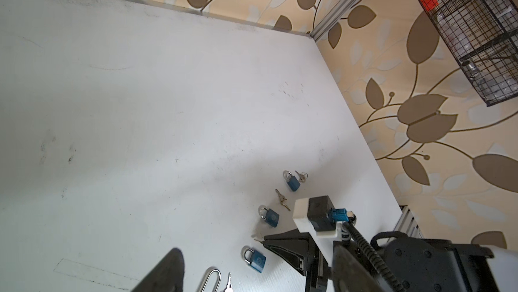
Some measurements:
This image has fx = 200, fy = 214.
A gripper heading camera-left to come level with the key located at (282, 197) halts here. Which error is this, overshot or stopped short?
overshot
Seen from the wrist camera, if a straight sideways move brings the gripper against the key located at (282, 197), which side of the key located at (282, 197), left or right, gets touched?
left
